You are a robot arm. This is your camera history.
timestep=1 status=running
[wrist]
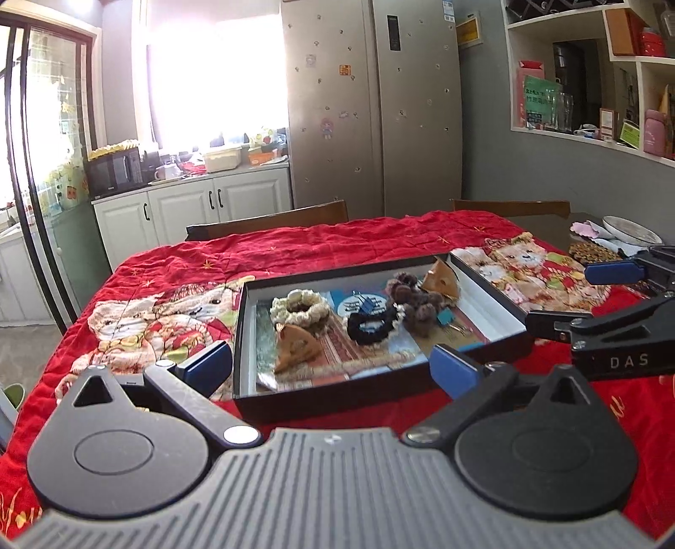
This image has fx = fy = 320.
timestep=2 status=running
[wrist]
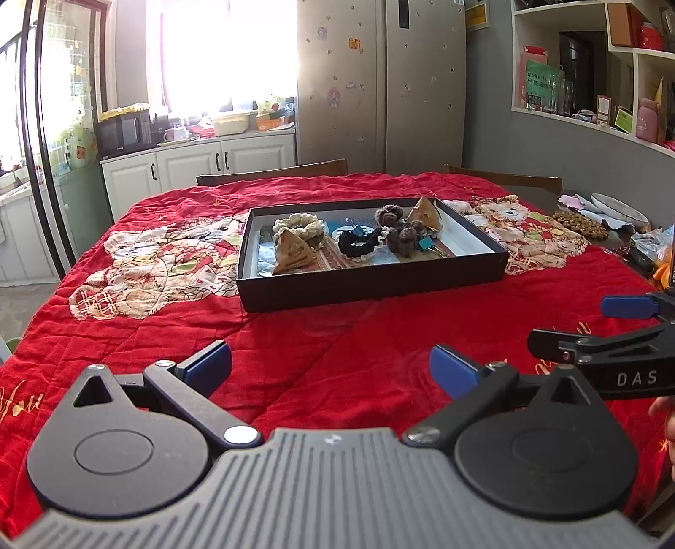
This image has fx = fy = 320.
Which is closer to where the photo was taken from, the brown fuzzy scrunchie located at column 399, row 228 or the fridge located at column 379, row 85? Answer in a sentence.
Pretty sure it's the brown fuzzy scrunchie.

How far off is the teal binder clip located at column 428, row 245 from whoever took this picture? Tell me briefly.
Depth: 0.43 m.

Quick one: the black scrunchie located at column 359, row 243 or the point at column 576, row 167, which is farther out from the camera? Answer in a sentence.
The point at column 576, row 167 sits farther back.

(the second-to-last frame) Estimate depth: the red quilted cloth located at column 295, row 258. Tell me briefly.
Somewhere near 0.58 m.

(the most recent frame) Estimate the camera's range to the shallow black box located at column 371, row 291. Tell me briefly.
Roughly 0.33 m from the viewpoint.

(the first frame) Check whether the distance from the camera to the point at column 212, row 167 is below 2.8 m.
yes

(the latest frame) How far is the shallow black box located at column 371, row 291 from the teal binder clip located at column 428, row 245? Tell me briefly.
Somewhere around 0.14 m.

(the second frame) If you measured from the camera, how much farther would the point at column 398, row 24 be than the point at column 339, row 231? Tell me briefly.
Around 0.73 m deeper.

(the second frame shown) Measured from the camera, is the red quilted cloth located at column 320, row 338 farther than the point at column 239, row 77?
no

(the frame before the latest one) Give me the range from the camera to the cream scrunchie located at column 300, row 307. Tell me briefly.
Approximately 0.39 m.

